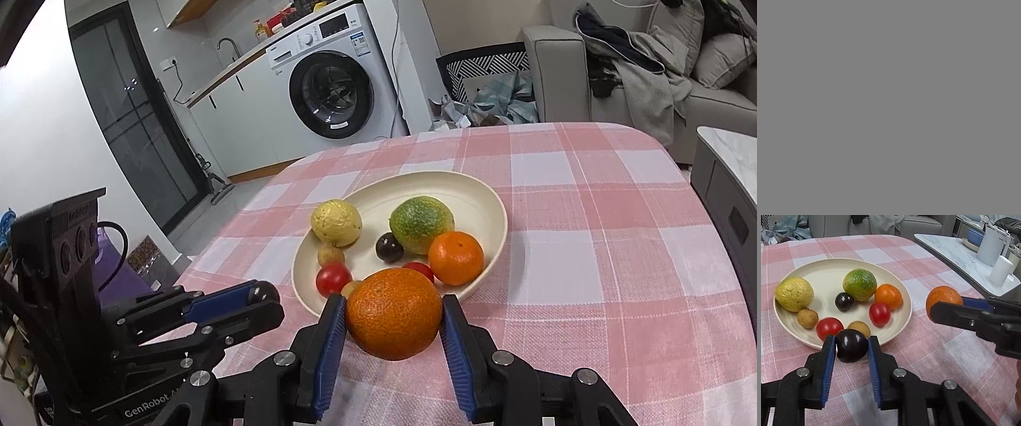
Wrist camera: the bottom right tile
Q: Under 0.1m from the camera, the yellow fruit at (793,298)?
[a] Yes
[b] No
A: b
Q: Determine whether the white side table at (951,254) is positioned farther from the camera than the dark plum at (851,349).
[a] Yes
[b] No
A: a
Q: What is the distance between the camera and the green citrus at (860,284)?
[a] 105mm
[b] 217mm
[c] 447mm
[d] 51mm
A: b
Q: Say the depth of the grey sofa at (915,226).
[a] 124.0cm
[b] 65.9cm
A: a
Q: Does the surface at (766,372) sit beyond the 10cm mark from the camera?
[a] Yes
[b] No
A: a
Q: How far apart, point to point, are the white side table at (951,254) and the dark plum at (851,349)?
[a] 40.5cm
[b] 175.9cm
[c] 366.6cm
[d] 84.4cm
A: d
